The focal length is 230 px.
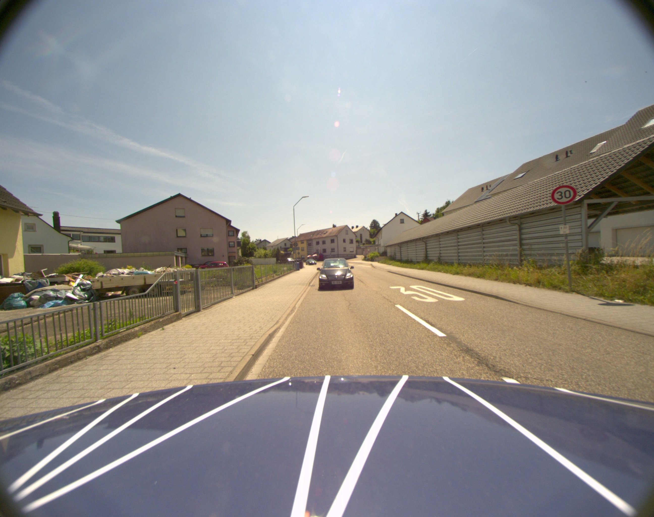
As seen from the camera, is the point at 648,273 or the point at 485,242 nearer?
the point at 648,273

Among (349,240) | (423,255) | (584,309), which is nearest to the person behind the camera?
(584,309)

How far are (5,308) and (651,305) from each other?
64.6 feet

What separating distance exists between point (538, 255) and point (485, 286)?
2.78 meters

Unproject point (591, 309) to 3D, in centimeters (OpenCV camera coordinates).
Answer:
(648, 120, 566)

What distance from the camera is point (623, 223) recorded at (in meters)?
17.4

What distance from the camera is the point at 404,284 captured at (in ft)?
41.8

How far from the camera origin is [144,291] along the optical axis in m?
11.1

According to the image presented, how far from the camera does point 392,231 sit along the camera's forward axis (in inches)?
1882

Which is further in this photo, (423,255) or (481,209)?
(423,255)

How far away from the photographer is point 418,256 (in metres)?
24.1

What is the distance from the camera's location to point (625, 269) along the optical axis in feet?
20.2

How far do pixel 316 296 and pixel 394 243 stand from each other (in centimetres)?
2338

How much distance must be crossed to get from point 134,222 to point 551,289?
40924 millimetres

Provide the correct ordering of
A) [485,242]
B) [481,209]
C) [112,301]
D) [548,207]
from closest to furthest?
1. [548,207]
2. [112,301]
3. [485,242]
4. [481,209]

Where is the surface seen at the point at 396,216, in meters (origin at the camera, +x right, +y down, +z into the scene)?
(14.25, -9.14, 47.75)

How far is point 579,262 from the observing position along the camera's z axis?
7.84 meters

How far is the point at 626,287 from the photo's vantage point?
6008mm

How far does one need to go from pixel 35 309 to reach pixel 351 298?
12156 mm

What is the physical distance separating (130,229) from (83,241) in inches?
1122

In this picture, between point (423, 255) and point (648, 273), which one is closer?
point (648, 273)

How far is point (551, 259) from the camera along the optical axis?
30.4 ft

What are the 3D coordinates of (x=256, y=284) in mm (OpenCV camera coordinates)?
(-4343, 1428, 13824)
